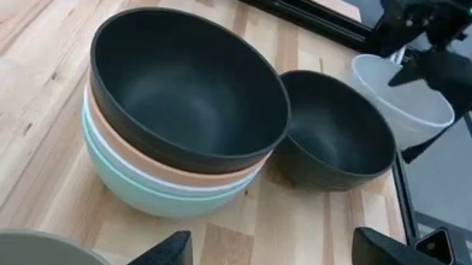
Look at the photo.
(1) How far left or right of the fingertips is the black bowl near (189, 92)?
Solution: Left by 5 centimeters.
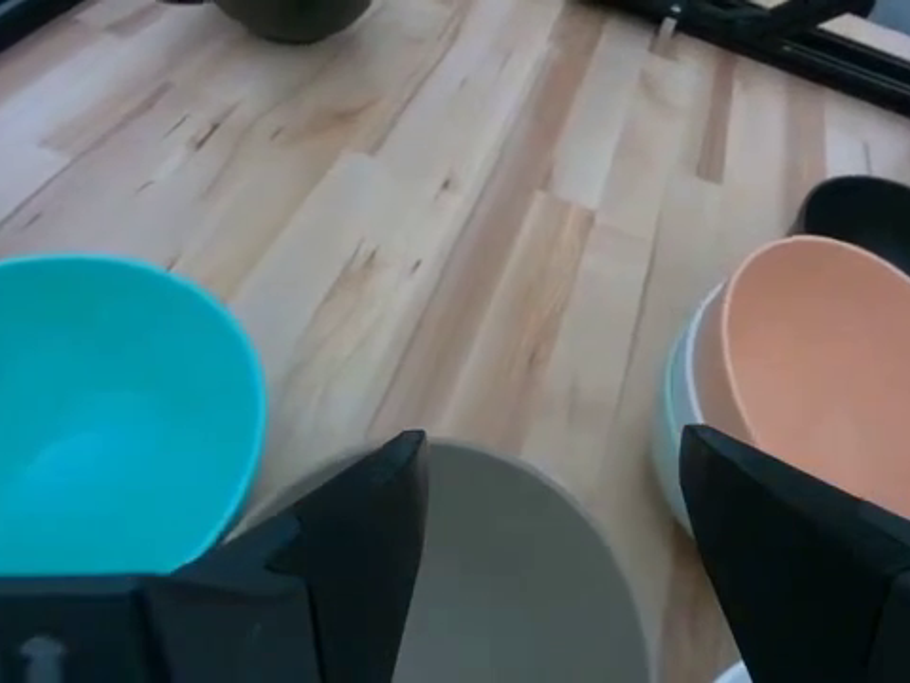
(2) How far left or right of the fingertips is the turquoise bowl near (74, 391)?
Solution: Left by 19 centimeters.
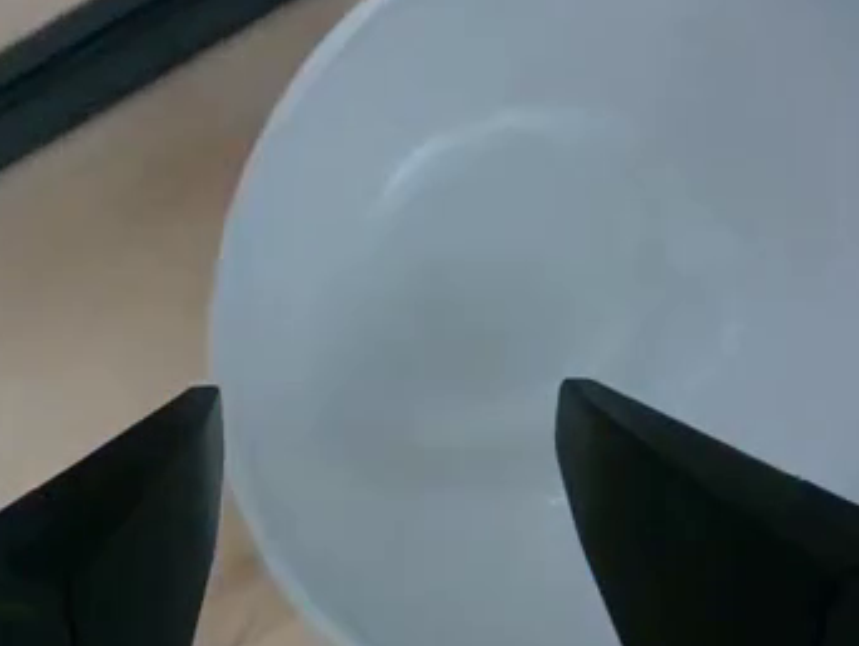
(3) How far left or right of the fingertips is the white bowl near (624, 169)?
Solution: Right by 7 centimeters.
